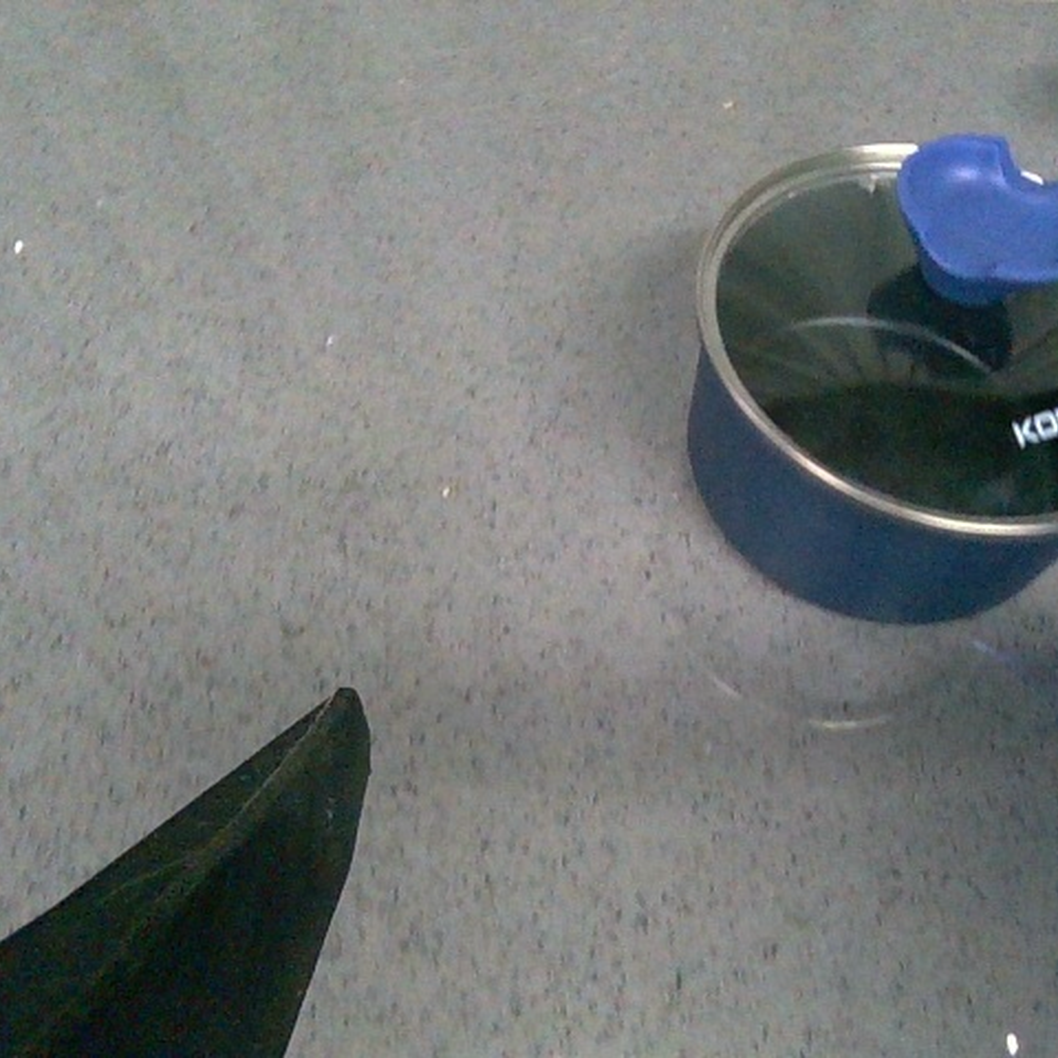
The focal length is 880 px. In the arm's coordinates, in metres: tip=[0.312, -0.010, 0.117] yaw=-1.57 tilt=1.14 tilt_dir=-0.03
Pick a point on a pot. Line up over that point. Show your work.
Pot: pixel (1052, 430)
Where the gripper would land: (602, 988)
Offset right in the image ≈ 0.140 m
Offset up in the image ≈ 0.159 m
Image right, in the arm's axes = (cos(yaw), sin(yaw)) = (cos(-1.57), sin(-1.57)) = (0.001, -1.000)
Image up, in the arm's axes = (-sin(yaw), cos(yaw)) = (1.000, 0.001)
Move = offset right × image right + offset up × image up = 0.140 × (0.001, -1.000) + 0.159 × (1.000, 0.001) = (0.159, -0.140) m
New position = tip + move = (0.312, -0.010) + (0.159, -0.140) = (0.471, -0.150) m
Distance to move = √(0.159² + (-0.140)²) = 0.212 m
Lined up already (within 0.02 m)? 0.212 ≥ 0.02, so no
